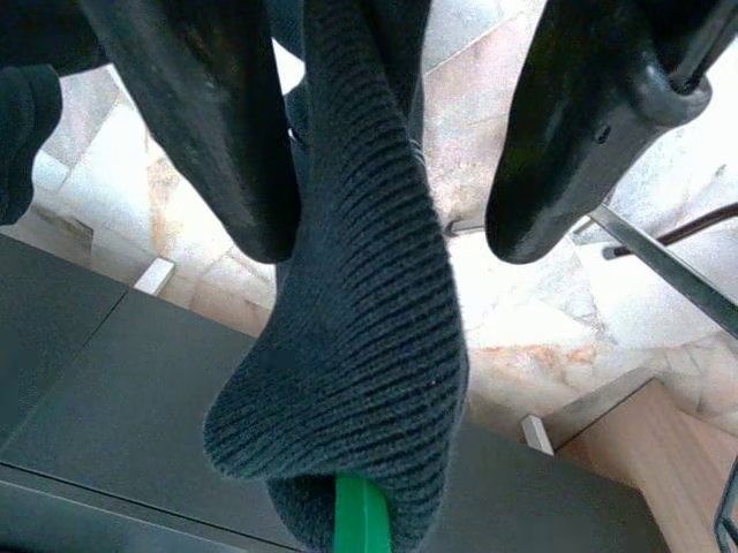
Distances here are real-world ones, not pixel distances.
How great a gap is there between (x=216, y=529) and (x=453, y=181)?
2.229ft

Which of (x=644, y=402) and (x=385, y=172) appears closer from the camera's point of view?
(x=385, y=172)

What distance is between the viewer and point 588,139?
2.45 inches

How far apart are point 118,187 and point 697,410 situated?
4.891 ft

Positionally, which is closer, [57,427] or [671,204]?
[57,427]

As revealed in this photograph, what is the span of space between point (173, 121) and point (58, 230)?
1.079m

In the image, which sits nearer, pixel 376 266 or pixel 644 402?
pixel 376 266

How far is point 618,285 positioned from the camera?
3.226 feet

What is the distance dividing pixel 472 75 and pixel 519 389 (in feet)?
2.528

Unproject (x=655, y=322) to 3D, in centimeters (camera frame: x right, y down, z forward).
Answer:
(65.5, 8.4, 103.8)

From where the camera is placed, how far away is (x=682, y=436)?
1.008 metres

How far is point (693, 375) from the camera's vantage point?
3.696 ft

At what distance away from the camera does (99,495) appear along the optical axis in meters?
0.484

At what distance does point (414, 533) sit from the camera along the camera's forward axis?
65mm

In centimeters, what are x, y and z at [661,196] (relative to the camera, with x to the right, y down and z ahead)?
(55.9, -17.1, 86.8)

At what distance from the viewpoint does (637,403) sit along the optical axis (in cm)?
113.0

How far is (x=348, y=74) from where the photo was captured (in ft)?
0.199
